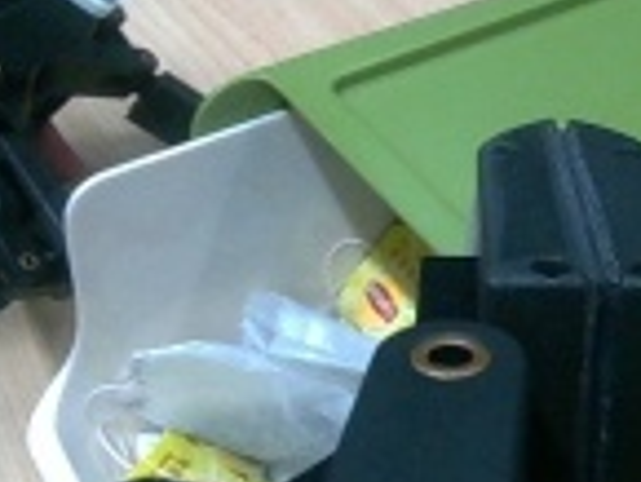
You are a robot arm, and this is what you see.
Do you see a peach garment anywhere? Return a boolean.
false

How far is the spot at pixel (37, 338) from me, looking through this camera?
about 33.6 centimeters

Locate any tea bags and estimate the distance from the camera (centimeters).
(240, 386), 24.1 centimeters

